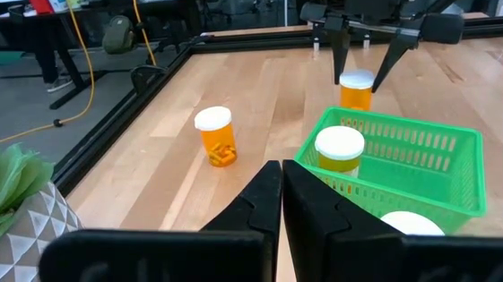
Turn this picture through a half turn: is the small bright green plastic basket @ 421,173 then on the left or right of it?
a) left
b) right
Answer: a
Seen through the back of a slide of this image, which side holds the white cap @ 340,141, left or right?
a) right
b) left
Answer: b
